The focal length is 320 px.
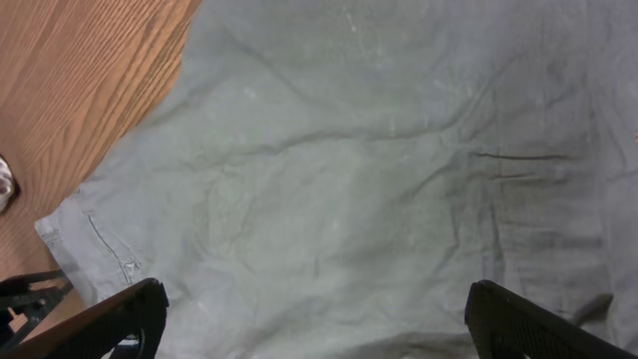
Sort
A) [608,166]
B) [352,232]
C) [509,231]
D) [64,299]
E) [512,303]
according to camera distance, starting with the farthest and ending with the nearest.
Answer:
[64,299], [352,232], [509,231], [608,166], [512,303]

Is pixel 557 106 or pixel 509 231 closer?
pixel 557 106

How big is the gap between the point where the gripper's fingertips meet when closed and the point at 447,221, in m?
0.151

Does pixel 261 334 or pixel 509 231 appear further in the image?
pixel 261 334

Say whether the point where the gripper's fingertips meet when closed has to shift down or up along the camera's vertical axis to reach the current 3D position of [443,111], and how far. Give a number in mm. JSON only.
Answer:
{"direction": "up", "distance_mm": 77}

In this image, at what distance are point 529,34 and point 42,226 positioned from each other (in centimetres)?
58.1

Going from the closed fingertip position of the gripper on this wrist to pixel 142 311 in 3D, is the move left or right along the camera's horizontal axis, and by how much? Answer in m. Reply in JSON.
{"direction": "left", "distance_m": 0.045}

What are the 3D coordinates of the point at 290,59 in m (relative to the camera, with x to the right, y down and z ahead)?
(-0.019, -0.088, 0.238)

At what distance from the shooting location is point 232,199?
28.9 centimetres

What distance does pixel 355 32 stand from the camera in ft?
0.703

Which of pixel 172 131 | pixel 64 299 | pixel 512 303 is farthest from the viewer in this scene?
pixel 64 299

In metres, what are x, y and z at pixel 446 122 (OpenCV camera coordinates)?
(0.082, -0.035, 0.204)

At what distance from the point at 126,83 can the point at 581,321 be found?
1.346 feet

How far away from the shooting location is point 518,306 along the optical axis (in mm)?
73

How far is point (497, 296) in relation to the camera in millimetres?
81

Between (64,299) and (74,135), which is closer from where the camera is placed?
(74,135)

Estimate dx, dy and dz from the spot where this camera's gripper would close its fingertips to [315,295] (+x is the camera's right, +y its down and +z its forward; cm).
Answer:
(0.0, 6.5, 18.0)

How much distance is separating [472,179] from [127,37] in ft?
1.053

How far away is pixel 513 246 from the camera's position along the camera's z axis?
7.99 inches

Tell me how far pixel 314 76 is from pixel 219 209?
150 millimetres

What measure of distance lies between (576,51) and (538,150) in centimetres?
5.4

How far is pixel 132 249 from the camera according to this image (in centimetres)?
36.8

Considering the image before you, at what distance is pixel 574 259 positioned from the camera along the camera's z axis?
0.191 m

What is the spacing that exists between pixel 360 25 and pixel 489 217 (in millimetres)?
150

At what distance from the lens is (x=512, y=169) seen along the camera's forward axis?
19.4cm

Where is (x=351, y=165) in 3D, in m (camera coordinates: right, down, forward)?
(0.026, -0.010, 0.236)

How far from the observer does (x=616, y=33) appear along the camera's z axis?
162mm
